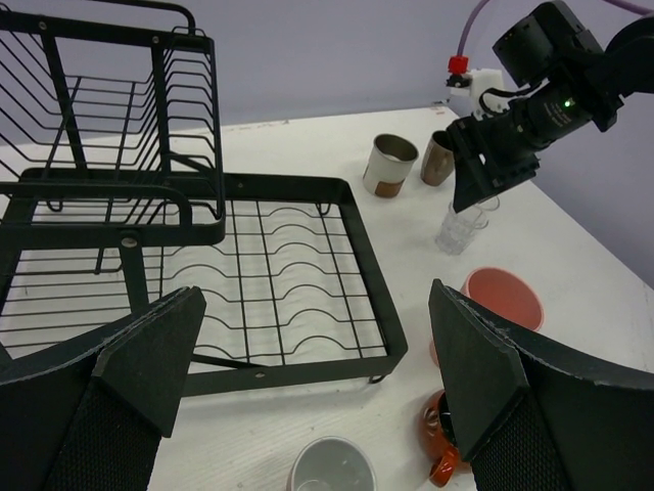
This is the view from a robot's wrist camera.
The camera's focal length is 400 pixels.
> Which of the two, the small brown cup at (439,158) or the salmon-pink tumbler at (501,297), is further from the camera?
small brown cup
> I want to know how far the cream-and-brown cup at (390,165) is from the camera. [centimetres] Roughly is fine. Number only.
63
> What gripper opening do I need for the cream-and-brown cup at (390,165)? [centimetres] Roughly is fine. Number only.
7
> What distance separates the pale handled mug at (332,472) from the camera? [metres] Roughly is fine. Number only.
0.34
